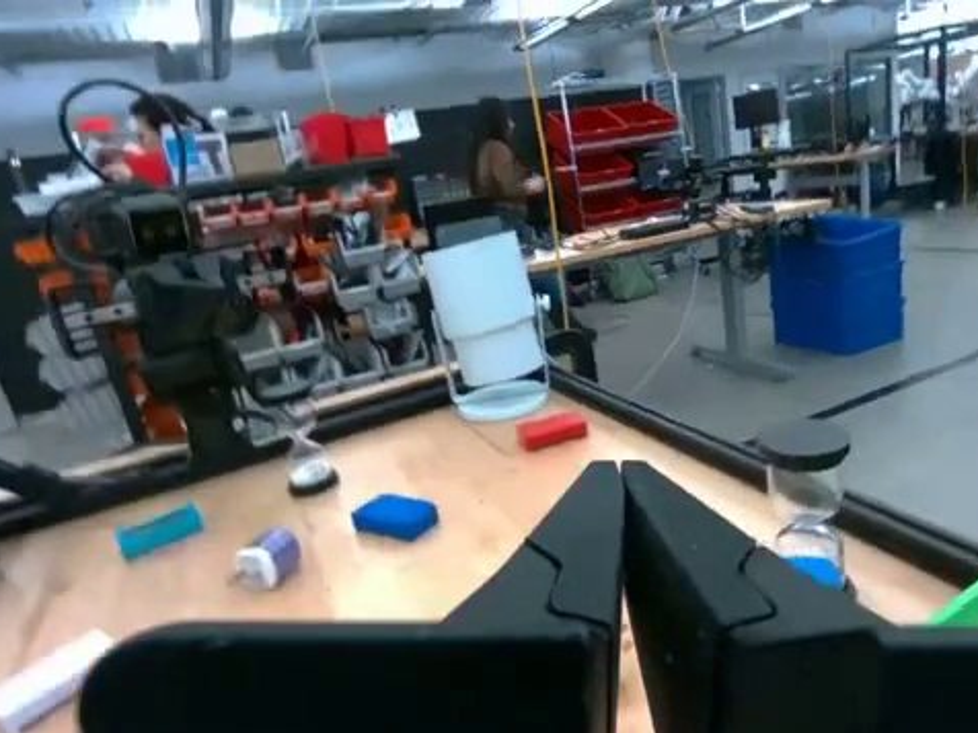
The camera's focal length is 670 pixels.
Measured sideways from the fingers, the position of the blue block at pixel [399, 516] is 13 cm left.
Along where the gripper points, the separation between its tips and the blue block at pixel [399, 516] is 34 cm.
Judging by the wrist camera, the tool tip reaches alignment with the blue block at pixel [399, 516] by moving down.
